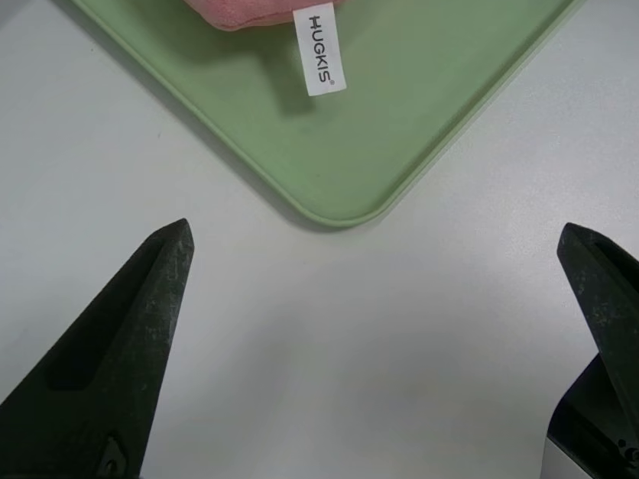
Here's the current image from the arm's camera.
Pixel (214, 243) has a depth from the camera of 271 millimeters.
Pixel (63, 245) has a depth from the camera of 269 millimeters.
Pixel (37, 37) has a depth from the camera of 285 millimeters.
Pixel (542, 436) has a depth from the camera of 260 millimeters.
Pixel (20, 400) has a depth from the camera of 73 millimeters.
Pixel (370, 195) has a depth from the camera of 274 millimeters.
